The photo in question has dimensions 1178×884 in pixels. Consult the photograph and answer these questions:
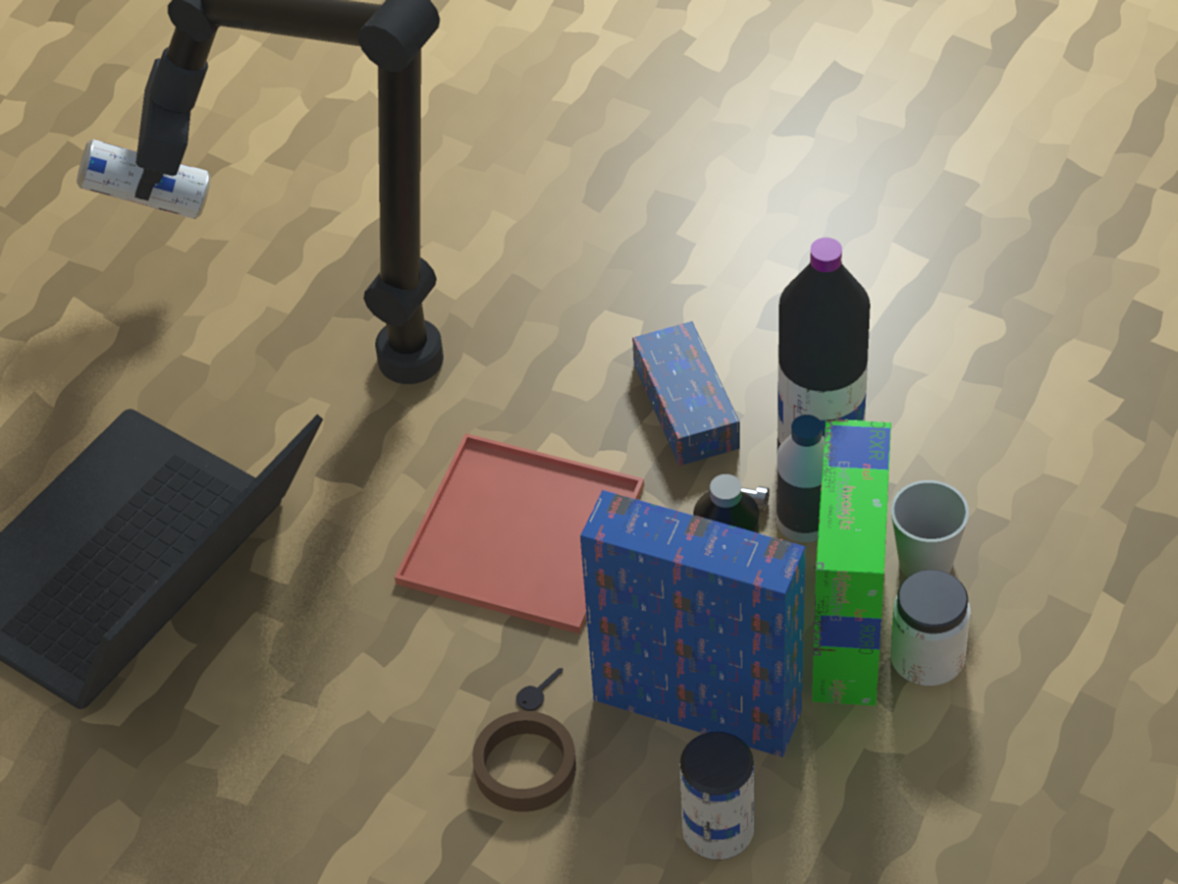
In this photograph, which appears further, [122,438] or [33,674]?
[122,438]

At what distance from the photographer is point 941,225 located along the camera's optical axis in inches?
118.81

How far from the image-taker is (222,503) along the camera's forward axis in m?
2.805

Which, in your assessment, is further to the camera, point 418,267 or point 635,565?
point 418,267

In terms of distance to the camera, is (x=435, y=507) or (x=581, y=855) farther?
(x=435, y=507)

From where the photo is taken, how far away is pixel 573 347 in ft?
9.619

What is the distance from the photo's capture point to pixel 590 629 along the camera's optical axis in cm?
255.4

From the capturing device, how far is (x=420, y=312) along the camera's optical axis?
2.857 m

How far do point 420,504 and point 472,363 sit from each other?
7.57 inches

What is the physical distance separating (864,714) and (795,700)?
8.3cm

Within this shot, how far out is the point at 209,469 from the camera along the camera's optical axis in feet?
9.300

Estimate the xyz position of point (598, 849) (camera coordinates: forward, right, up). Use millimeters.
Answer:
(2546, 9, -376)

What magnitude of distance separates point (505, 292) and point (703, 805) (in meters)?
0.742

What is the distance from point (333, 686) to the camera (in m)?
2.674

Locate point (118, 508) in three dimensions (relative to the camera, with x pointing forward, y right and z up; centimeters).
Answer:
(280.9, -48.0, -6.8)

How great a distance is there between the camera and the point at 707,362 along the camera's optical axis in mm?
2850

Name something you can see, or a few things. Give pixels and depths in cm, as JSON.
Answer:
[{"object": "can", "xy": [126, 176], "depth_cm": 290.4}, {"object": "bottle", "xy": [800, 479], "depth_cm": 267.9}]

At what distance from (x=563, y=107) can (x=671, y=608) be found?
87.3cm
